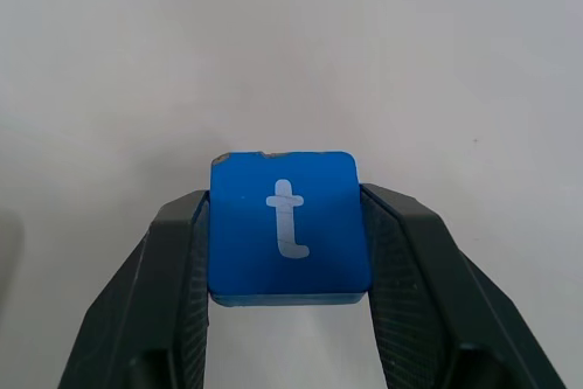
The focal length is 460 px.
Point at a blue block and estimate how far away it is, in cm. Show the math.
Location: (287, 244)
Edge pixels: (287, 153), (290, 303)
Size in pixels = √((290 − 287)² + (303 − 153)²) = 150 px
Actual size ≈ 3.1 cm
Depth = focal length × actual size / size in pixels = 460 × 3.1 / 150 = 9.5 cm
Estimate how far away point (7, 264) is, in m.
0.126
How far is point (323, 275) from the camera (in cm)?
8.8
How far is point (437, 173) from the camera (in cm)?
14.3
